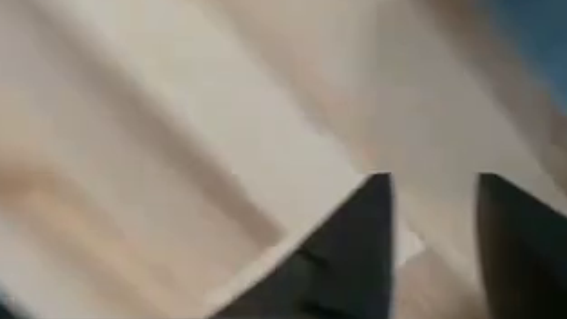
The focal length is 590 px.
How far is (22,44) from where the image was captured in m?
0.204

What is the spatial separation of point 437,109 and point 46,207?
0.477ft

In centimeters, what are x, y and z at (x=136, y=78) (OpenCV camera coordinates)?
(-4.8, -2.8, 20.7)

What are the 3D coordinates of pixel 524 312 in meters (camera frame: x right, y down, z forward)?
(0.032, 0.021, 0.077)

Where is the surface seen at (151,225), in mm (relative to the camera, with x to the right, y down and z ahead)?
(-47, 24, 233)

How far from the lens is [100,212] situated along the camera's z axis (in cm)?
23.1

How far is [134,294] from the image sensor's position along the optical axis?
0.247 m

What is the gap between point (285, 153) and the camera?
21.6cm

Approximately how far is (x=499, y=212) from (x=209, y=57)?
137 mm

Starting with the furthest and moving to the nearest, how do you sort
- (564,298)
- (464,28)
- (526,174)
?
(526,174) > (464,28) > (564,298)

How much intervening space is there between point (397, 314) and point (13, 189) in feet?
0.500

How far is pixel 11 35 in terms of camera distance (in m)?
0.203

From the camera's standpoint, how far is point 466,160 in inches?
8.35

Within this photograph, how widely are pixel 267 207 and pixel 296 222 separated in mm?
12

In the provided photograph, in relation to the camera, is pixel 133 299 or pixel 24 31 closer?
pixel 24 31

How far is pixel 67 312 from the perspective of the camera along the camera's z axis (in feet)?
0.829

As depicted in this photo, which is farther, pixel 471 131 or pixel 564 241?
pixel 471 131

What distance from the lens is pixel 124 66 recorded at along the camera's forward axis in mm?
205

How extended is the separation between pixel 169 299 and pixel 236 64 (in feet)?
0.334

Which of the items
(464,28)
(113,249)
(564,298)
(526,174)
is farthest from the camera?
(113,249)

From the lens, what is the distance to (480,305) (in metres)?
0.242

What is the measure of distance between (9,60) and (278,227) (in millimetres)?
107
